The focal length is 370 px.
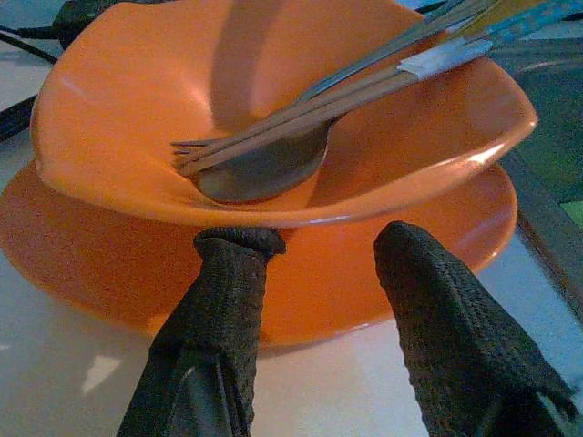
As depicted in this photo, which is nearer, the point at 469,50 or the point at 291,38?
the point at 469,50

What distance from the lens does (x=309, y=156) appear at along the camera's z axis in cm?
17.3

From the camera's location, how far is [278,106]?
0.211 metres

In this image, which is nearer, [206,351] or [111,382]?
[206,351]

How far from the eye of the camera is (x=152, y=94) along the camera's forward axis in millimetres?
182

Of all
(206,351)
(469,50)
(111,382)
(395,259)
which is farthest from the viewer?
(469,50)

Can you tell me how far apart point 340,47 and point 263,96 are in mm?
52

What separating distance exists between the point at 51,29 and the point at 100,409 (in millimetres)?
310

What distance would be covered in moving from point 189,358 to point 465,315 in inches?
1.84

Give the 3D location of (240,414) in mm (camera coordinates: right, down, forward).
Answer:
(-9, 32, 61)

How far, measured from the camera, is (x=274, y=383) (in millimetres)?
126

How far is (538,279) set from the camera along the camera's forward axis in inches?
6.22

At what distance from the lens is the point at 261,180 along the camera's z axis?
0.171 m

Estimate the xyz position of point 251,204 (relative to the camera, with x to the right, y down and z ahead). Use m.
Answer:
(-0.019, -0.007, 0.167)

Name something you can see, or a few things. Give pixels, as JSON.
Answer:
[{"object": "plate", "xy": [82, 265]}]

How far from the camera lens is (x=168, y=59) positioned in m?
0.195

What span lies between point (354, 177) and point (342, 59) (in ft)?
0.258

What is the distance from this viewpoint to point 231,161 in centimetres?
17.3
